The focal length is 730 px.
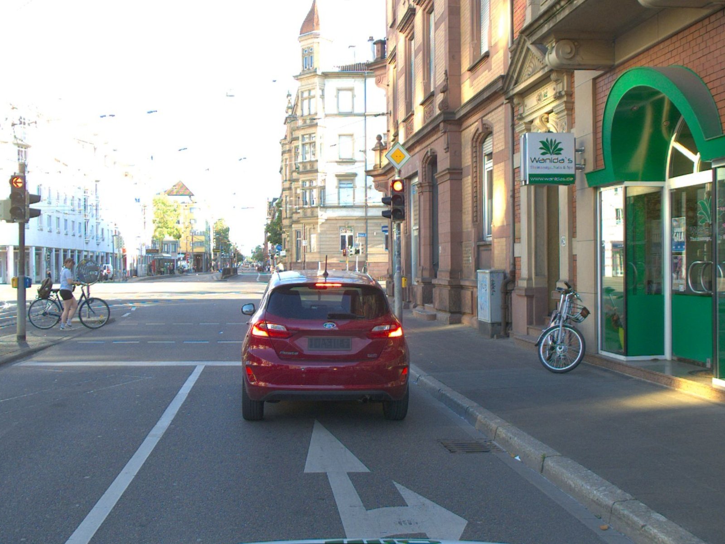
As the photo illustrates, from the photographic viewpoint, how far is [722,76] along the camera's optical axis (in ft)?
25.4

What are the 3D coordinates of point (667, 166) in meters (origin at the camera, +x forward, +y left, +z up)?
(9.73, -4.01, 1.33)

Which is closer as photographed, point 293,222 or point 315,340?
point 315,340

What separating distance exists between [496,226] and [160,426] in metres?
9.76

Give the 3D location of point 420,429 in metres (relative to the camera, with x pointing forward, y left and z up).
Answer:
(7.05, -0.56, -1.45)

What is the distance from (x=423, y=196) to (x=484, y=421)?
44.9ft

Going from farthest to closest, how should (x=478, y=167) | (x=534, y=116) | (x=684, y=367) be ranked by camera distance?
(x=478, y=167) > (x=534, y=116) > (x=684, y=367)

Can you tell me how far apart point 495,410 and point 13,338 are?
11.2 meters

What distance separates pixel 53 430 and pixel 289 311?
96.7 inches

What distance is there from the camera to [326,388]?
682 centimetres

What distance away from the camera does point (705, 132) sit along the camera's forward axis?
303 inches

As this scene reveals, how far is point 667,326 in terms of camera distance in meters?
9.75

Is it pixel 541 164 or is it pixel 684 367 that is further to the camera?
pixel 541 164

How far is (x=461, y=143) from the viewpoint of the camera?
57.5ft

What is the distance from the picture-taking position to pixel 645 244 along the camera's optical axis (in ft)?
34.2

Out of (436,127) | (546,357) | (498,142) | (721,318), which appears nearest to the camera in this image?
(721,318)

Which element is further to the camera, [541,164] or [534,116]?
[534,116]

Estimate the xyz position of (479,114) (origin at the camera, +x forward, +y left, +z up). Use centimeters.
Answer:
(1619, -257, 332)

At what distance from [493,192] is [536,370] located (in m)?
7.33

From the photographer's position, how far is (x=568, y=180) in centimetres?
1060

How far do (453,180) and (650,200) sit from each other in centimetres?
649

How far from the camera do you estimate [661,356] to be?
9797mm

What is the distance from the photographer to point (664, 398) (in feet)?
25.6
